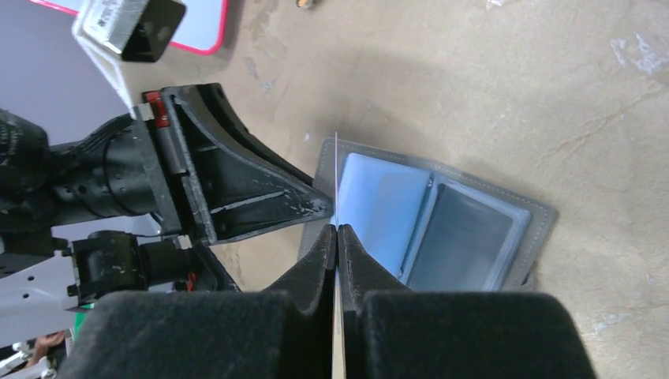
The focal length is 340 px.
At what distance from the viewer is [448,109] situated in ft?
0.748

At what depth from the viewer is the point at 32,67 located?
1.693 ft

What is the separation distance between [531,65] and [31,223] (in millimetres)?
329

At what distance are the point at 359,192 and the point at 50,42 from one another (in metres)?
0.594

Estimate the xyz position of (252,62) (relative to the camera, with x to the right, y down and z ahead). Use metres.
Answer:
(-0.100, -0.149, 0.384)

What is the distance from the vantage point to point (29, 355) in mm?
1284

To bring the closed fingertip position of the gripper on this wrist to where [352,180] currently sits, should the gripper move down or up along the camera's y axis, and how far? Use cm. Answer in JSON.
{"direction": "up", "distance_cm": 2.5}

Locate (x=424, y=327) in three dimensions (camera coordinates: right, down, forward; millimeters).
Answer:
(8, 12, 32)

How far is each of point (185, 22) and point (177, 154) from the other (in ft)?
0.885

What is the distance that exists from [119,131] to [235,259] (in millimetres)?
252

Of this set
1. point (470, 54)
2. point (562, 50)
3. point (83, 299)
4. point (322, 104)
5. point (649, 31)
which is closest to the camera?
point (649, 31)

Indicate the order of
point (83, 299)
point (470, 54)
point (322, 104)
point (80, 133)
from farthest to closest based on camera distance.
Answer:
point (80, 133) → point (83, 299) → point (322, 104) → point (470, 54)

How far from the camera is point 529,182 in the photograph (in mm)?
197

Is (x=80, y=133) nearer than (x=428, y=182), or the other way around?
(x=428, y=182)

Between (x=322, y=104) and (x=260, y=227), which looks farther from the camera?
(x=322, y=104)

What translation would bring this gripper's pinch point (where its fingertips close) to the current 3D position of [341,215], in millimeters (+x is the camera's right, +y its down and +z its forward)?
(2, -3, 71)

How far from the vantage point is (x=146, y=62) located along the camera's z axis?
0.690 ft

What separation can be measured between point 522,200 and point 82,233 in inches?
20.60

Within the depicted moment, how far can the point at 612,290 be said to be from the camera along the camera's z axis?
6.82 inches

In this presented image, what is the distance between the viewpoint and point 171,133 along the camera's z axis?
19.9 centimetres

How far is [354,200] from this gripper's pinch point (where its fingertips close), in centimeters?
7.1

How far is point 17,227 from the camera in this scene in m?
0.220

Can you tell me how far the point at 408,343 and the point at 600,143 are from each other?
194 mm

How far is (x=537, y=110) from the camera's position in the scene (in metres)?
0.191

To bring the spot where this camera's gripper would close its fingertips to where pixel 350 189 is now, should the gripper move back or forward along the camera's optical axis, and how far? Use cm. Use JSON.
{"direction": "forward", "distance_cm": 7.0}

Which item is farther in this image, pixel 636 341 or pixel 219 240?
pixel 219 240

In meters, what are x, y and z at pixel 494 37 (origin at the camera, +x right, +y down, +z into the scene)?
(0.092, -0.095, 0.205)
